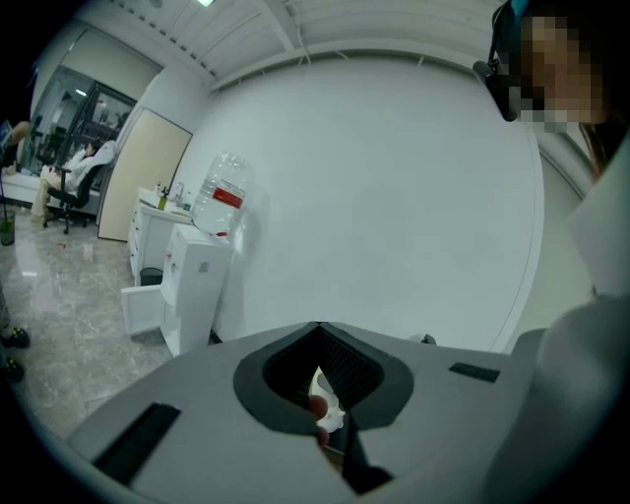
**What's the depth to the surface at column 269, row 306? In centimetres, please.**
It's 75.4 centimetres away.

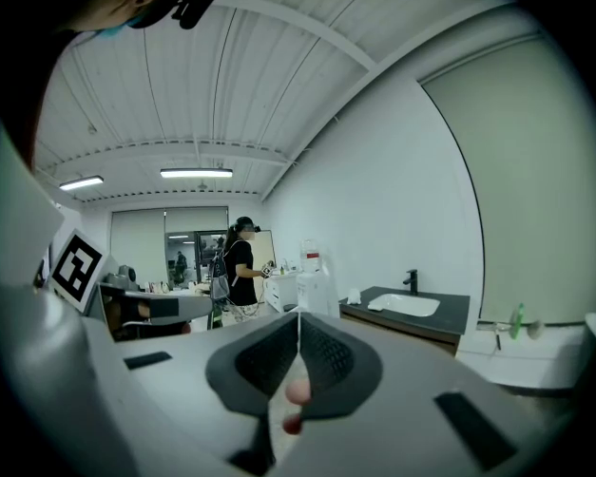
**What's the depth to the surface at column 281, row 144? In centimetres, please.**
It's 206.9 centimetres away.

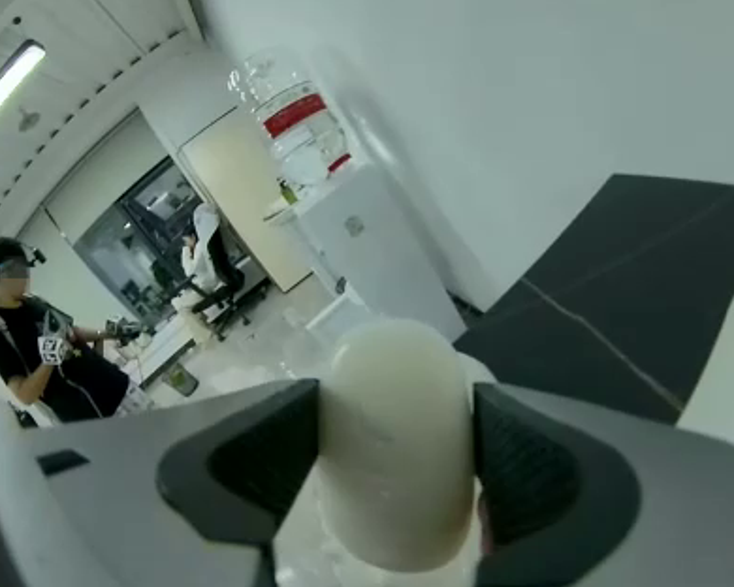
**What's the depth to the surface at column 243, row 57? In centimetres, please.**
It's 147.8 centimetres away.

